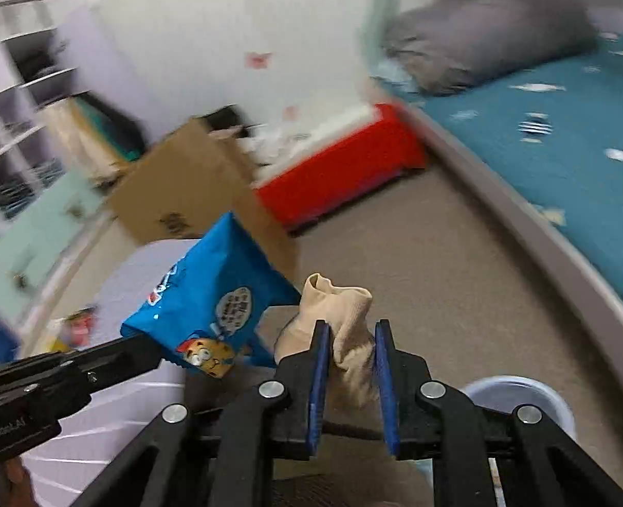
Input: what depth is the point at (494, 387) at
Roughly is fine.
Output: ~0.46m
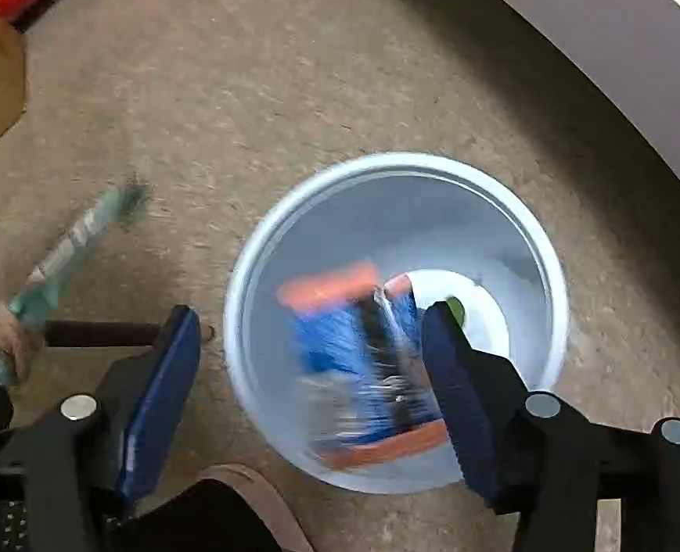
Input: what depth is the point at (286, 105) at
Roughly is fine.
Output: ~0.72m
